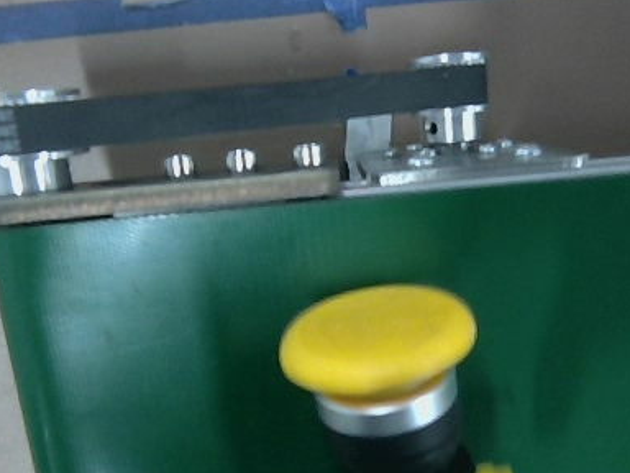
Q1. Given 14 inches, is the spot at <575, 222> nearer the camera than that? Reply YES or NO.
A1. YES.

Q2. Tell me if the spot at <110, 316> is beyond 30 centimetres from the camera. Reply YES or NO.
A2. NO.

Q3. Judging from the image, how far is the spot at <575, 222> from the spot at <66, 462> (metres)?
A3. Approximately 0.129 metres.

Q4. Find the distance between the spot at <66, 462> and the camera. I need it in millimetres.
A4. Roughly 177 millimetres from the viewpoint.

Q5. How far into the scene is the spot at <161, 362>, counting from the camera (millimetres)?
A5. The spot at <161, 362> sits about 172 millimetres away.

